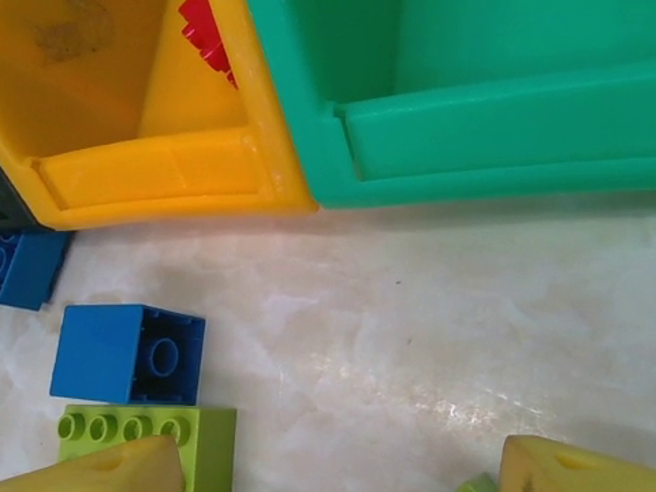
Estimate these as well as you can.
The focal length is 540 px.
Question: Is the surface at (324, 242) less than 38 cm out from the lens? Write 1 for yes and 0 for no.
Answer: 1

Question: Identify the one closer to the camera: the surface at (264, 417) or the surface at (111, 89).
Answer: the surface at (264, 417)

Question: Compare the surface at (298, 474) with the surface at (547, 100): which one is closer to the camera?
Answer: the surface at (547, 100)

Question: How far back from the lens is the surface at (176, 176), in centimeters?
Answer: 17.2 cm

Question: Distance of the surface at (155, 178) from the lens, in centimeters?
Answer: 17.7 cm

